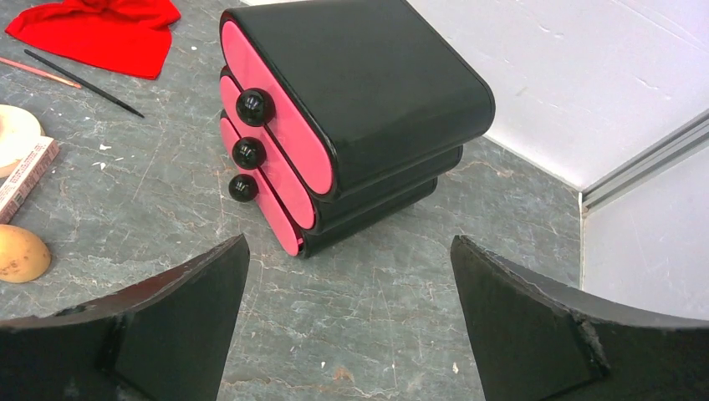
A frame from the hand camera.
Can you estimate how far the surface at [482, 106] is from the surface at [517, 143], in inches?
Best guess: 12.7 in.

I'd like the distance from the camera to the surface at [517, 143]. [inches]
About 24.1 in from the camera.

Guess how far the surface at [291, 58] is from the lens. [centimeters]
I'd estimate 28.0 cm.

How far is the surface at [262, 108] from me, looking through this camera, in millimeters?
Estimated at 280 mm.

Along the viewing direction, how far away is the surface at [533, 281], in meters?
Maybe 0.094 m.

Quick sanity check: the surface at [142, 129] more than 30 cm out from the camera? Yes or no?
yes

